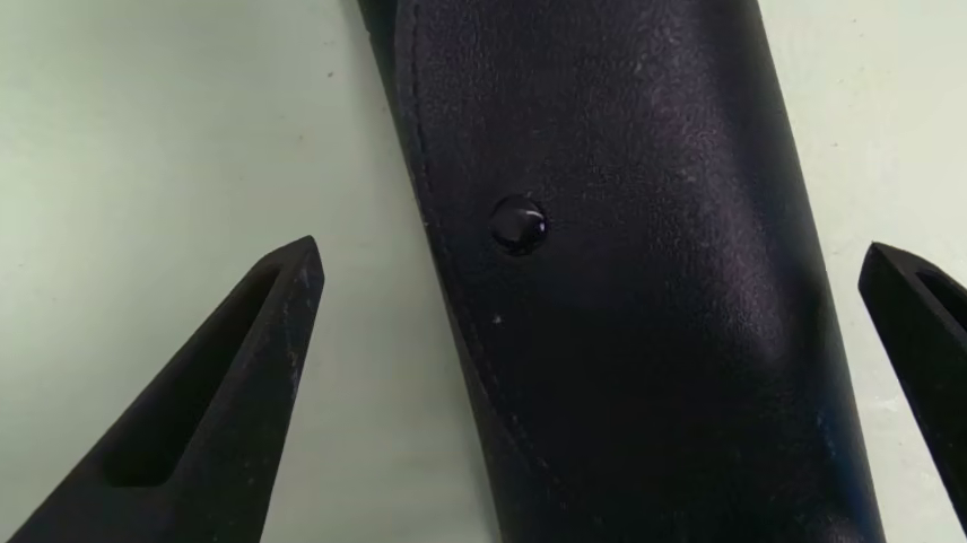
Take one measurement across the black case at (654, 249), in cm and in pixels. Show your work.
True size ≈ 6.6 cm
Edge pixels: (447, 306), (809, 208)
Apparent size = √((809 − 447)² + (306 − 208)²) = 375 px
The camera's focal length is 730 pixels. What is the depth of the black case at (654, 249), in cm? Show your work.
Depth = focal length × true size / apparent size = 730 × 6.6 / 375 = 12.8 cm
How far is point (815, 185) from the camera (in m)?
0.16
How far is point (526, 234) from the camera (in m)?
0.12
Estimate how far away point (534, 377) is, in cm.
12.8
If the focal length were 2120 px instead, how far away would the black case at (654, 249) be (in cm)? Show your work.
Depth = focal length × true size / apparent size = 2120 × 6.6 / 375 = 37.3 cm
